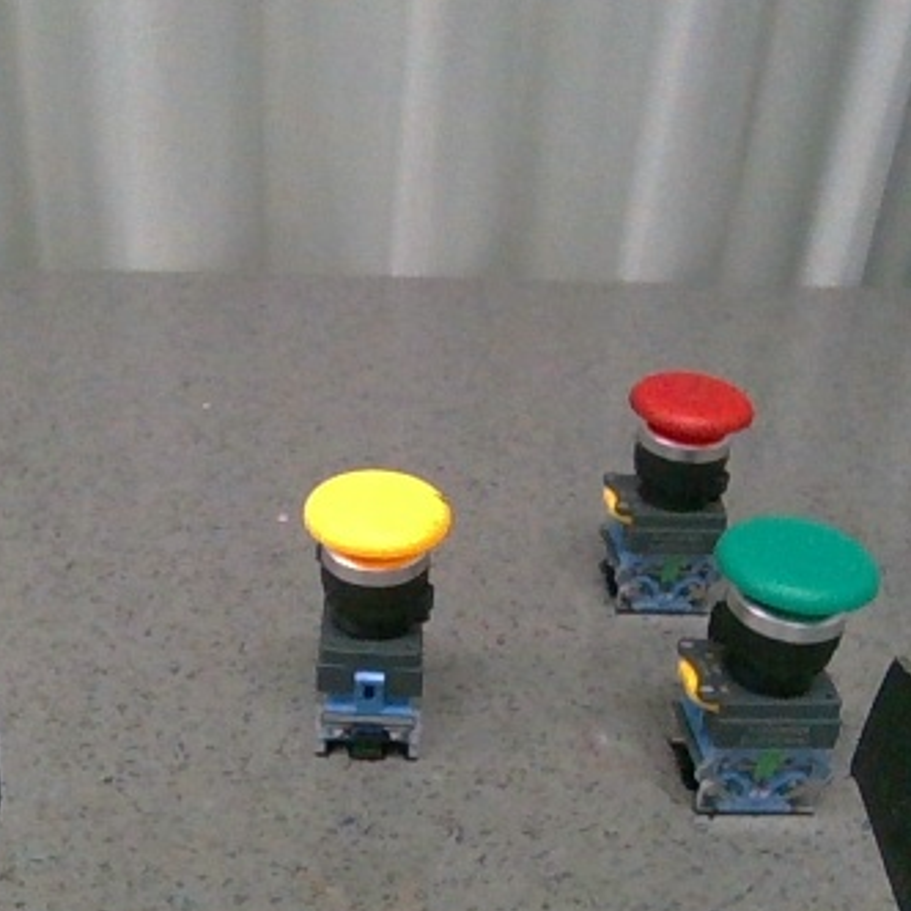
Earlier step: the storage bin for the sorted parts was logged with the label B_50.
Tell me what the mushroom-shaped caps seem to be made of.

Smooth plastic

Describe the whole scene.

Three mushroom-head push buttons, one yellow, one red and one green, stand upright on a speckled grey surface. A pale, curtain-like backdrop with vertical folds is behind them. Part of a black object shows at the right edge.

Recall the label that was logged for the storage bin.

B_50

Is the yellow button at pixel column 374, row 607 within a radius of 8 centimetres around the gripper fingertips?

no

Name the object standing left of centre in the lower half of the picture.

A yellow mushroom push button

